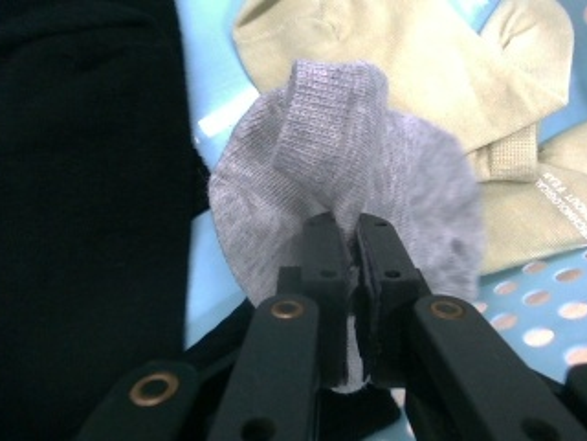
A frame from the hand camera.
distance camera the point at (373, 28)
Give it in centimetres.
Answer: Approximately 15.4 cm.
How far is the point at (584, 307) to the point at (461, 322) in centimetres?
Answer: Approximately 8.1 cm.
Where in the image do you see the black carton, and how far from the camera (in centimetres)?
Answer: Black carton not found.
camera to the grey sock seen at (349, 166) distance pls
Give it in centimetres.
Answer: Approximately 10.4 cm.
